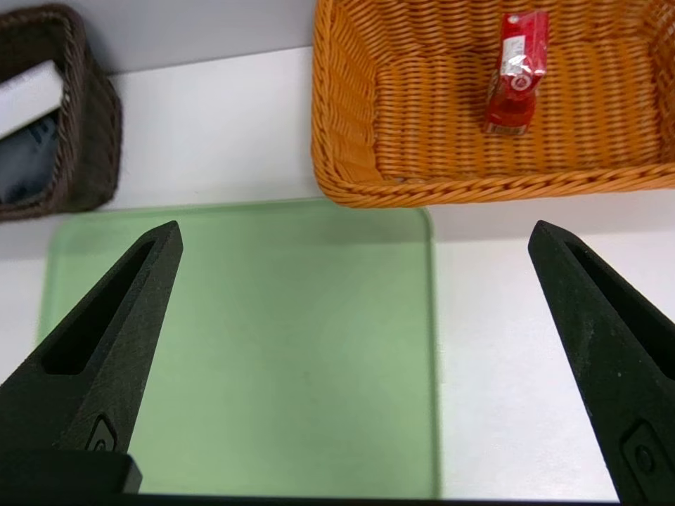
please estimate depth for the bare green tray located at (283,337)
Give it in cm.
39.6 centimetres.
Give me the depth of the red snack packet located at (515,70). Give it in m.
0.303 metres.
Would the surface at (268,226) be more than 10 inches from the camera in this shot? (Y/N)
Y.
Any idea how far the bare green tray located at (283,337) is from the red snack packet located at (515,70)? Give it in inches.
10.6 inches.
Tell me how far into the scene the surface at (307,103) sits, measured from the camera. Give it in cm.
44.6 centimetres.
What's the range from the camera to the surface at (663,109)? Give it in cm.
36.5 centimetres.
